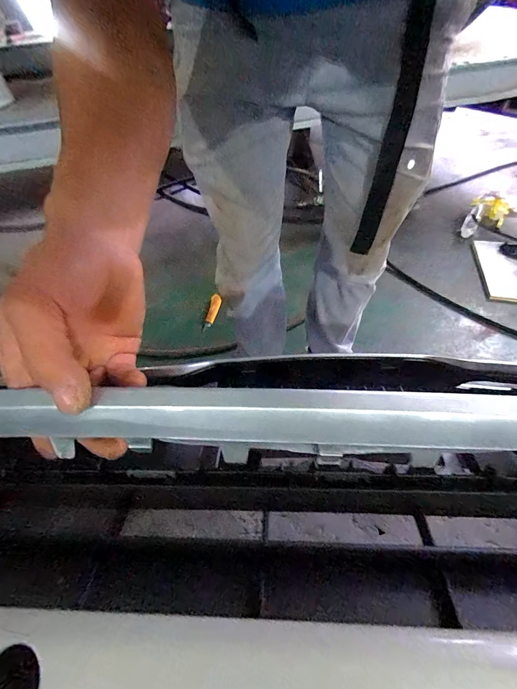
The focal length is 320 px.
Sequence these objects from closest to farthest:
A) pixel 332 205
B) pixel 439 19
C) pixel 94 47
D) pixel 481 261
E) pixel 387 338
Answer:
pixel 94 47 < pixel 439 19 < pixel 332 205 < pixel 387 338 < pixel 481 261

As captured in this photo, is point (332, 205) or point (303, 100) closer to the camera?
point (303, 100)

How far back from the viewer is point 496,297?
1120 millimetres

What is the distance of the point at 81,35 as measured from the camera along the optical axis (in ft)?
0.793

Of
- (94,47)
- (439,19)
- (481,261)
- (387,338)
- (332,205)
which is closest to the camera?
(94,47)

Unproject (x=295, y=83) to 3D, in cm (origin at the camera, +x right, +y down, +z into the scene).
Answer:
(4.7, -32.9, 40.4)

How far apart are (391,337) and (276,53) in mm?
838

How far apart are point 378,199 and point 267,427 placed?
44.7 centimetres

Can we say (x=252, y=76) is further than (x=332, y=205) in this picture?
No

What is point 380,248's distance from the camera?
53.1 centimetres

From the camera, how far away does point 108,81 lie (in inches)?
10.02

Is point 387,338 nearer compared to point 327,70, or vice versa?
point 327,70

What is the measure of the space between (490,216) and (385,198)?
1.223m

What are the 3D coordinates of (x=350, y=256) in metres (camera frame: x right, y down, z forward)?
(0.159, -0.153, 0.550)

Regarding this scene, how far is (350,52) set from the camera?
1.249 ft

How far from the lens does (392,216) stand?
20.02 inches

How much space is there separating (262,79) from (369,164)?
18.1 cm

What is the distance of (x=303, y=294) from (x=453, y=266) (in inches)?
23.75

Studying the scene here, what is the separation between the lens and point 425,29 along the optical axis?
37.0 cm

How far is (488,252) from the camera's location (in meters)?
1.221

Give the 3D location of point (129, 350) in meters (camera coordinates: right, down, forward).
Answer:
(-0.097, 0.004, 0.240)

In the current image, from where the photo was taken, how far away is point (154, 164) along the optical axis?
27.0 centimetres

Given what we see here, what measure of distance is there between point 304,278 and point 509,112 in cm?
102.1
